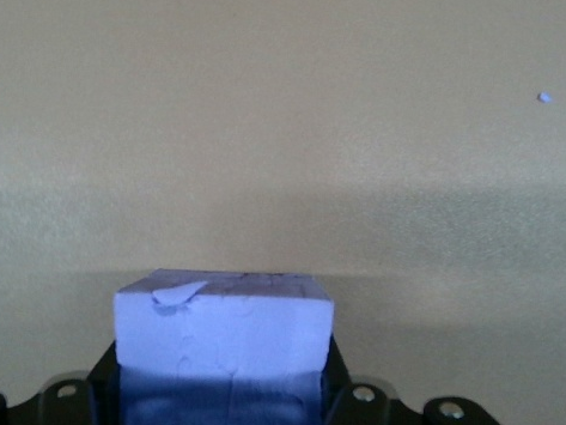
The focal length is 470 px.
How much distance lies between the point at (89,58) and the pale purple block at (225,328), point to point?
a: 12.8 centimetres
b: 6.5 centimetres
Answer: a
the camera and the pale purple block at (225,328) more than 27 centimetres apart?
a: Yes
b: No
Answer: b
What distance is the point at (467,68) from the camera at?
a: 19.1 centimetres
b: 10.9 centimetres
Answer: a
